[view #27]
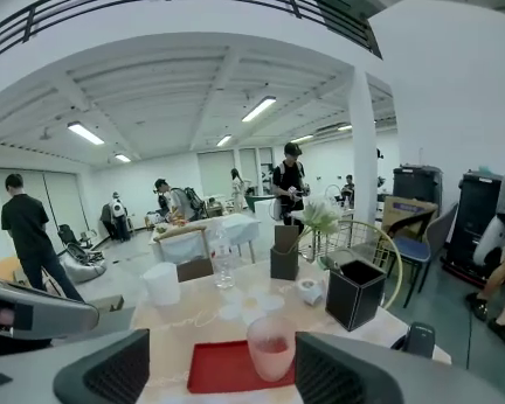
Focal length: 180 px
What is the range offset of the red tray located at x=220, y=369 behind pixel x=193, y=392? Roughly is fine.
5 centimetres.
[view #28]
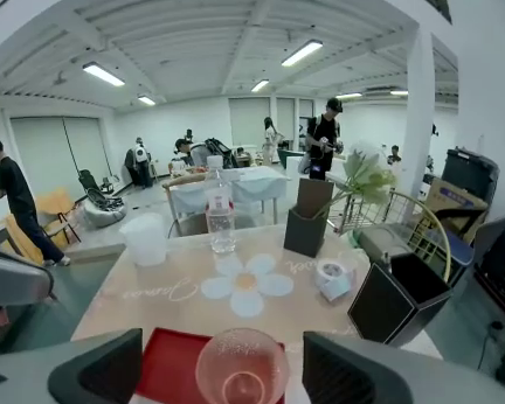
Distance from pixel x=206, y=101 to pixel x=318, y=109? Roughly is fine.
343 centimetres.
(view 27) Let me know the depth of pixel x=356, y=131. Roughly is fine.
232 centimetres.
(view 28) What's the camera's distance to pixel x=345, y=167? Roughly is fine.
39 centimetres.
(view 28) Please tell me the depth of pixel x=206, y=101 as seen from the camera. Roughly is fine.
475 centimetres.
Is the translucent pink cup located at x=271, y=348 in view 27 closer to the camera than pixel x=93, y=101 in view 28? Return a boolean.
True
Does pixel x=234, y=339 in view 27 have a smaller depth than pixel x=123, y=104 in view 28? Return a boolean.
True
